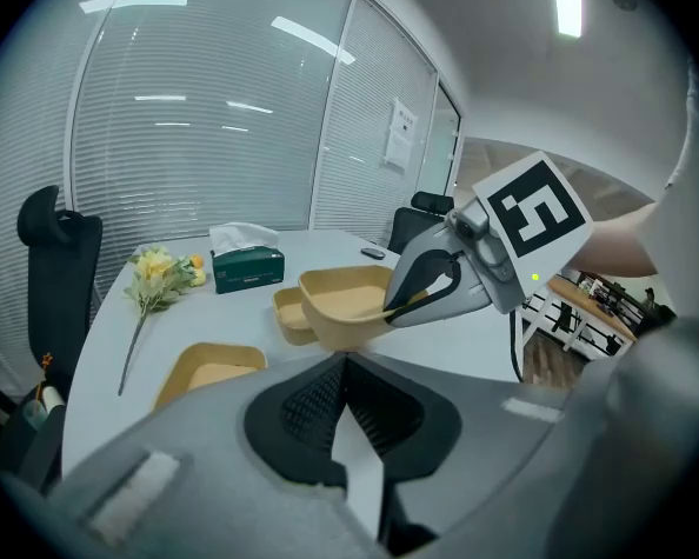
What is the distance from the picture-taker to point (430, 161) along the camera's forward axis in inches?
58.65

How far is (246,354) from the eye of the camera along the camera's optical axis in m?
0.202

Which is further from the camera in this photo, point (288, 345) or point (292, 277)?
point (292, 277)

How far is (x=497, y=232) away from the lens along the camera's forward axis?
0.370 ft

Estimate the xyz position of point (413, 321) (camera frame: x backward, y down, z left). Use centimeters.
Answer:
(-17.0, 4.2, -6.3)

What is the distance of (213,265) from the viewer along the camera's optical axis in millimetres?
298

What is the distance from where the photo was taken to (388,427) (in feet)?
0.223

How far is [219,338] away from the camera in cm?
24.1

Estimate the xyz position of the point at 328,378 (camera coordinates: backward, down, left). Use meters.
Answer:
(-0.089, 0.053, 0.011)

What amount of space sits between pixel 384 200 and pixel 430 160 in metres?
0.836

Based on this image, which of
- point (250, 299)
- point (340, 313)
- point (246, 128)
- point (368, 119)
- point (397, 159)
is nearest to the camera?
point (340, 313)

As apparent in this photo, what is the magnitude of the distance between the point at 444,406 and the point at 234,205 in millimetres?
848

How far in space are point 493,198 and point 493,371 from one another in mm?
328

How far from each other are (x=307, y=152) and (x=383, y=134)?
0.590 meters

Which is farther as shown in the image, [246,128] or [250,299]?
[246,128]

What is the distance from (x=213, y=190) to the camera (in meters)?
0.539

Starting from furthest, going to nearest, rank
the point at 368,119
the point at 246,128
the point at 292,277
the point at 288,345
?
the point at 368,119 > the point at 246,128 > the point at 292,277 > the point at 288,345

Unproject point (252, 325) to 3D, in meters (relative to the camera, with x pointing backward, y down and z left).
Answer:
(-0.285, 0.083, 0.169)

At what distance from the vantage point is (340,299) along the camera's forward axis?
10.30 inches

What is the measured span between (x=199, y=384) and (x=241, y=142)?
79.6 centimetres

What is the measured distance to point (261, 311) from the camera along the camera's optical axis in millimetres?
321

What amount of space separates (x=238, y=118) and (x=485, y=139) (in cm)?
272.6
